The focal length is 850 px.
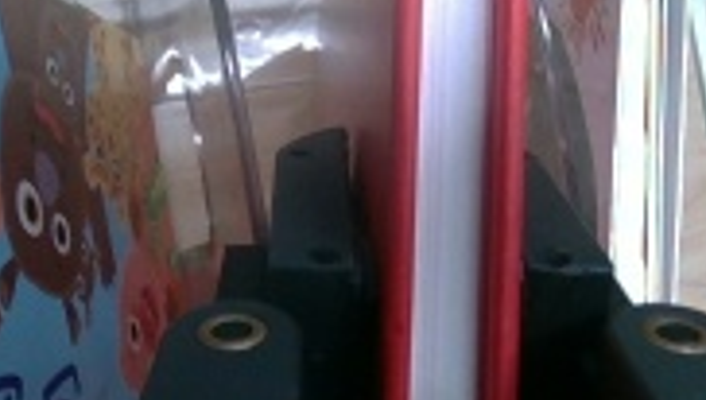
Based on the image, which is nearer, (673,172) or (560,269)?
(560,269)

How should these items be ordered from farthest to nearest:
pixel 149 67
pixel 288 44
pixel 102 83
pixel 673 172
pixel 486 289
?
pixel 288 44, pixel 149 67, pixel 102 83, pixel 673 172, pixel 486 289

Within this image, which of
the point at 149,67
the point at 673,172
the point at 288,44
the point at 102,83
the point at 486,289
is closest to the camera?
the point at 486,289

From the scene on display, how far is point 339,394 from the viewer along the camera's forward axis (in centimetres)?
8.3

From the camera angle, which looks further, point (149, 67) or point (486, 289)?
point (149, 67)

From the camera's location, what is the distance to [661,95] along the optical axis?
8.36 inches

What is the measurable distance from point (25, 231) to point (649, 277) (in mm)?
144

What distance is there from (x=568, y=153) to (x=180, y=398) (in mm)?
175

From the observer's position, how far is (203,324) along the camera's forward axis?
7.7 centimetres

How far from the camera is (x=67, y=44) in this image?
8.56 inches

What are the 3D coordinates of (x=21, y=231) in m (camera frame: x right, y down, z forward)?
(-0.068, 0.006, 0.169)

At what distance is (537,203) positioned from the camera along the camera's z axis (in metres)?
0.094

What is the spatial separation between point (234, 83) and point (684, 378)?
0.423 feet

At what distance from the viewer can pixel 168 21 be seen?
0.303 meters

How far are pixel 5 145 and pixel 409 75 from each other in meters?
0.118

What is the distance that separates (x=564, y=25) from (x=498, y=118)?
17.9cm

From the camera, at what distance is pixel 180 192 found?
30.0 centimetres

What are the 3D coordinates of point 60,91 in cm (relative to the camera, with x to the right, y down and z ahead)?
(-7.2, -2.7, 20.5)

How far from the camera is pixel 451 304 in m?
0.078

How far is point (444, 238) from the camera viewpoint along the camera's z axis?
7.8 cm

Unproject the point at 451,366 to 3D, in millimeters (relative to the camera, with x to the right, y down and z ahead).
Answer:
(9, 15, 77)

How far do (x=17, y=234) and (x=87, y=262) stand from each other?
37 millimetres
